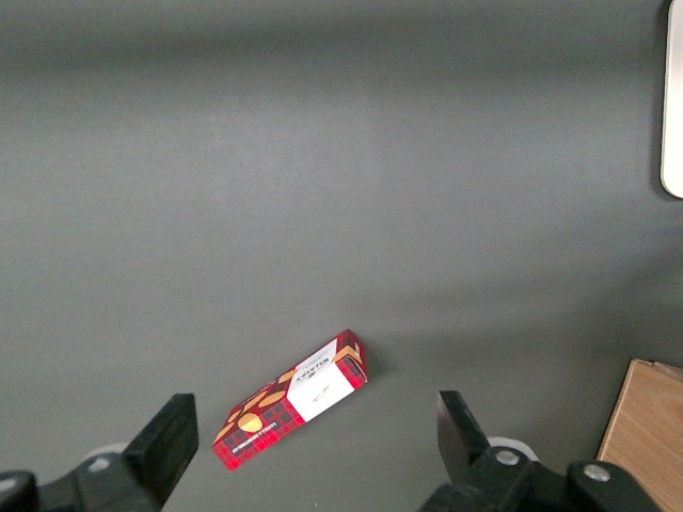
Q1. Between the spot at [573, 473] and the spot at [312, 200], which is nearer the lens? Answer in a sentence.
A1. Measured from the camera, the closer of the spot at [312, 200] and the spot at [573, 473] is the spot at [573, 473].

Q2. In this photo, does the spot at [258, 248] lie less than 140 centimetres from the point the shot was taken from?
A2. yes

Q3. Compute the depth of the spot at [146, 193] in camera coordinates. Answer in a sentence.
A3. Looking through the camera, the spot at [146, 193] is about 54.3 centimetres away.

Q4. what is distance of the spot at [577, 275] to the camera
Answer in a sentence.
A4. The spot at [577, 275] appears at a camera distance of 55.2 centimetres.

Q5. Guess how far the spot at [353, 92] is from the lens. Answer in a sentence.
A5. Relative to the camera, the spot at [353, 92] sits at a depth of 52.0 centimetres.

